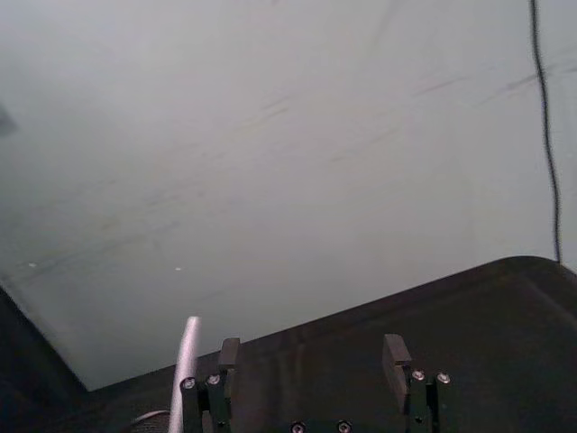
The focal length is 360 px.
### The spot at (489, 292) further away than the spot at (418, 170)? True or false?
False.

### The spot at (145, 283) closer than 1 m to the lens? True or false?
True.

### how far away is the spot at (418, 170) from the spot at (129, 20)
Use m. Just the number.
0.618

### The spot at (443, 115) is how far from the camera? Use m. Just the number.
0.678

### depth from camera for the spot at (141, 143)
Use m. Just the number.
0.719

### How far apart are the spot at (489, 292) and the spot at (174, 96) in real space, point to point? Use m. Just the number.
0.620

